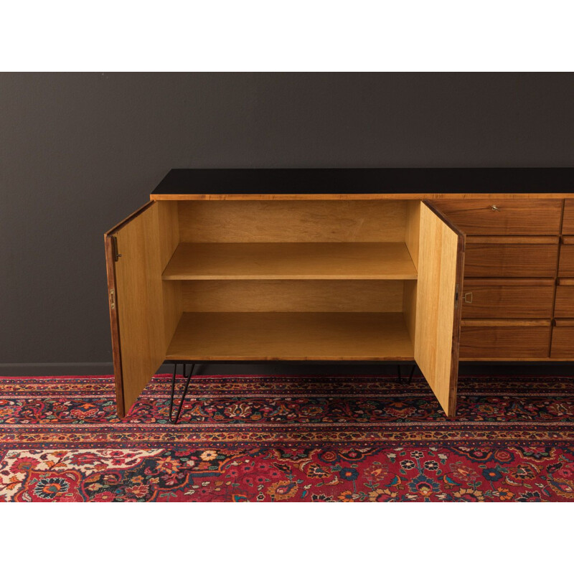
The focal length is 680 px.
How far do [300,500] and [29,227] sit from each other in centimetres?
203

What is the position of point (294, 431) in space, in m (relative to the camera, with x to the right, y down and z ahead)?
(0.04, 0.67, 3.18)

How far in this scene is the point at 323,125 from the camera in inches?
136

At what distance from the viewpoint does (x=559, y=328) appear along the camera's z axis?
10.5 feet

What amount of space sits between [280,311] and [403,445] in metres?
1.00

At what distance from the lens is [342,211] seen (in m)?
3.48

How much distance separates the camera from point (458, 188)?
120 inches

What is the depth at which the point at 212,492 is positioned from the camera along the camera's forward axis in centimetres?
272

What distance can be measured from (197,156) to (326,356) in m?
1.21

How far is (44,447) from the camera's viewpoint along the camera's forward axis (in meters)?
3.06

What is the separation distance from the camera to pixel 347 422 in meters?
3.26

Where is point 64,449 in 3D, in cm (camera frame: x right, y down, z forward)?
(-99, 73, 305)

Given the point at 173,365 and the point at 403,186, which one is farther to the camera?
the point at 173,365

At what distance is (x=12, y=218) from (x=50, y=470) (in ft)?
4.54

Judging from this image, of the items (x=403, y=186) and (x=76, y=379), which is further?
(x=76, y=379)

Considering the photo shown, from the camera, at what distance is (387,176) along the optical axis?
130 inches

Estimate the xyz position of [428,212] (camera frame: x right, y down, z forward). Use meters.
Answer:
(0.58, -0.31, 2.82)

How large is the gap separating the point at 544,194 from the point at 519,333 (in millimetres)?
662

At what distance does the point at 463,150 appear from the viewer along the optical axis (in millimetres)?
3484

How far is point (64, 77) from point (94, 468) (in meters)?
1.88
